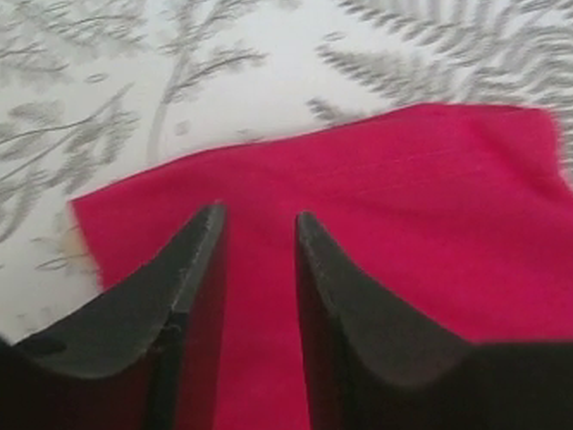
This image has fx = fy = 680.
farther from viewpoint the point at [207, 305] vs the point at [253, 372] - the point at [253, 372]
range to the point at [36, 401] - 4 cm
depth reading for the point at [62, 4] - 22 cm
